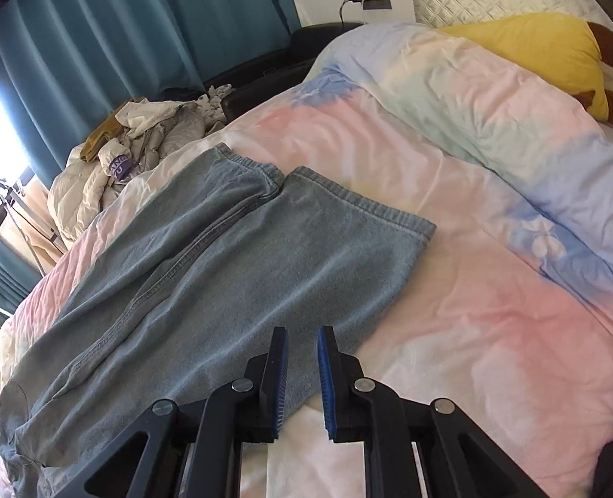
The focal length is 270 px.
- distance camera to point column 272, row 166 (inches): 12.8
- depth to point column 316, row 402 (inches): 8.0
- point column 161, row 303 to point column 294, row 298 dist (inches): 7.2
- est. distance point column 383, row 410 to point column 316, row 402 (inches): 6.8
